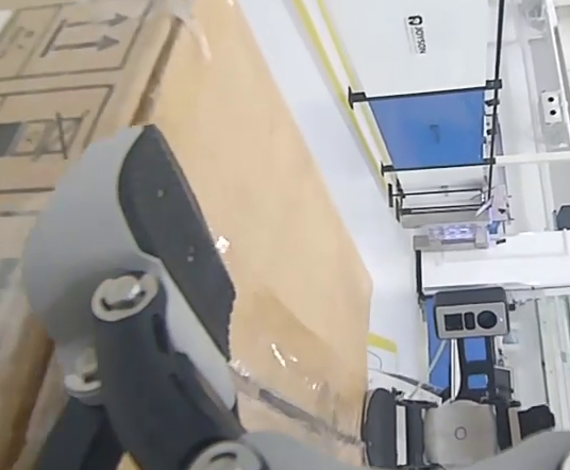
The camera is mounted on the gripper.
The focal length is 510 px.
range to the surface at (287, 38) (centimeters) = 254
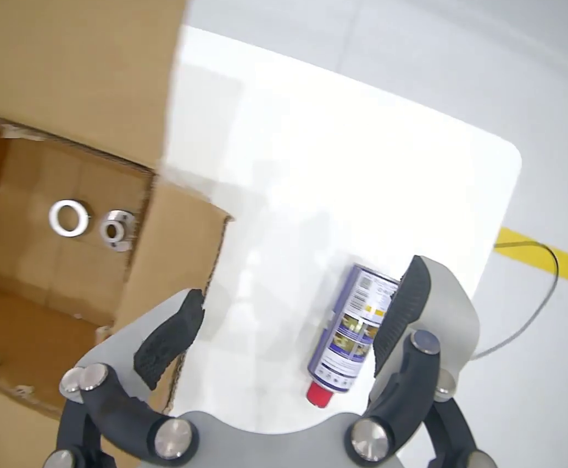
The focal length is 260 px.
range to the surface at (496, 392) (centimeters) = 95
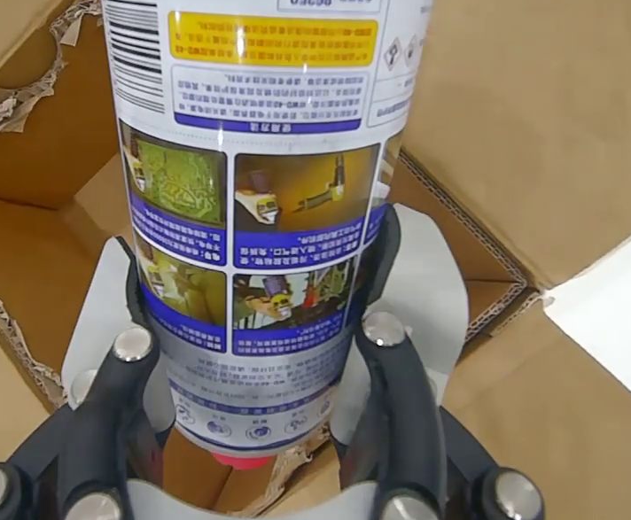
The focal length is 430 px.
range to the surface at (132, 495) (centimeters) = 6
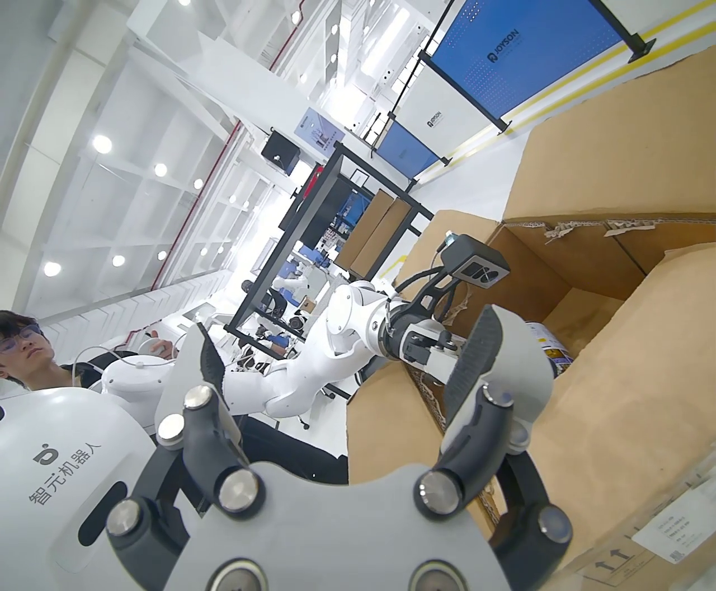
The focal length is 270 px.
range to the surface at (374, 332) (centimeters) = 34
